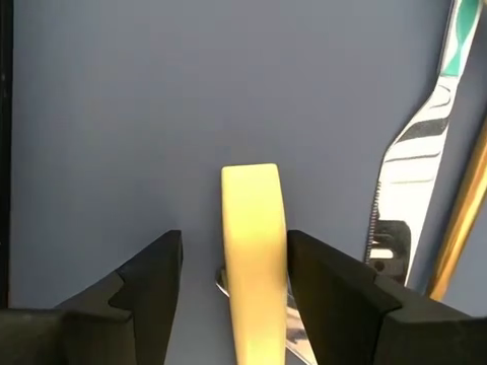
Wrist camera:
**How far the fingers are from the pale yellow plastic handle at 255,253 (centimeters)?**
Estimated at 1.2 centimeters.

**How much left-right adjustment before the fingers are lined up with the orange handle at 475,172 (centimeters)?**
8.8 centimeters right or so.

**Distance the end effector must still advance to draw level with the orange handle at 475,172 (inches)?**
Approximately 0.6 inches.

